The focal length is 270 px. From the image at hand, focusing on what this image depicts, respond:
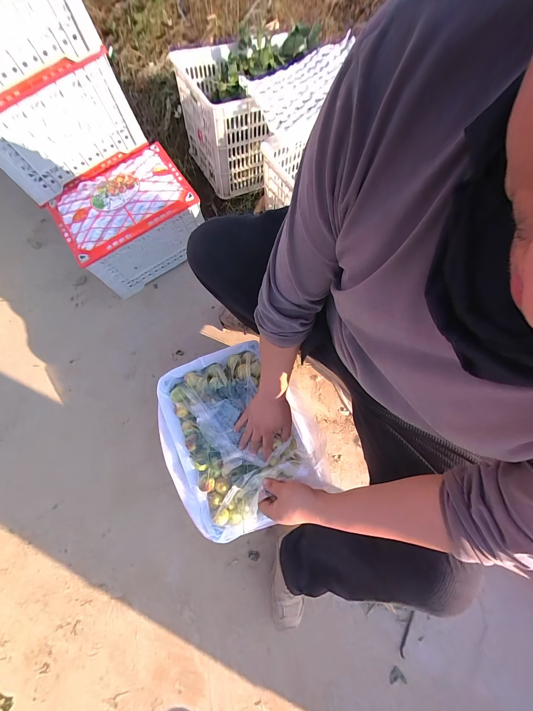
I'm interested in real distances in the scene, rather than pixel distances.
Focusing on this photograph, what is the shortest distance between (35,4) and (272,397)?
91.6 cm

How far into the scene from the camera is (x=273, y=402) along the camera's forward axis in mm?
566

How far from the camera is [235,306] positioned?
576 mm

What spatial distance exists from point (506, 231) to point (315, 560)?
712 millimetres

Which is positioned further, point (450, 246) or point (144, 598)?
point (144, 598)

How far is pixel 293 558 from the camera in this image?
0.669 meters

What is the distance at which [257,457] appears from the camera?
0.608 meters

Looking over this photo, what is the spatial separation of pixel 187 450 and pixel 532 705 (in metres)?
1.108

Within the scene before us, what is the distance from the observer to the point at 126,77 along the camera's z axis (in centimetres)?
96.6

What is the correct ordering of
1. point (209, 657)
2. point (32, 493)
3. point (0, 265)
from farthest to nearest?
point (0, 265) → point (32, 493) → point (209, 657)

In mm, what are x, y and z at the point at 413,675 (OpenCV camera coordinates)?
(390, 847, 713)

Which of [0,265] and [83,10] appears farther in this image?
[0,265]

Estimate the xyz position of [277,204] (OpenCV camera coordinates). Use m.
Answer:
(0.034, -0.462, 0.826)

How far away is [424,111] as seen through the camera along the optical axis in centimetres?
17.8

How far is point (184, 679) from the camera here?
72.2cm

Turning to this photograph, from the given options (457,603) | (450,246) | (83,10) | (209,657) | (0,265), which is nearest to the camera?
(450,246)

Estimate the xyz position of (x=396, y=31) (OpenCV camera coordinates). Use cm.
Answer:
(8.3, -20.5, 17.0)

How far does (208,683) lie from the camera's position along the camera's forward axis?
718mm

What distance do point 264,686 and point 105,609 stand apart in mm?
479

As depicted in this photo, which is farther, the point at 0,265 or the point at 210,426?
the point at 0,265

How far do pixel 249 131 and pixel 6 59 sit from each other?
54.9 cm

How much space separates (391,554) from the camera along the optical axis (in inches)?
18.53

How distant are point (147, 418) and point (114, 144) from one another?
2.753ft
